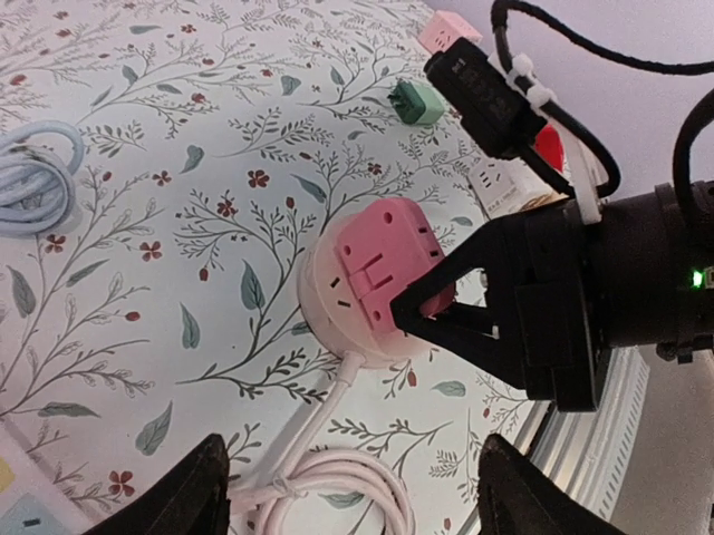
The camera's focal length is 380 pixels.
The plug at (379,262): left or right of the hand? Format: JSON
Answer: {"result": "right"}
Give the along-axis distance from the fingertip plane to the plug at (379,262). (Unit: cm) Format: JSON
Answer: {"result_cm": 12}
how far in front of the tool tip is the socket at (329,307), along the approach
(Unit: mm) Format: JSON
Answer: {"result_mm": 124}
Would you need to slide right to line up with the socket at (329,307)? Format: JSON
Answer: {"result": false}
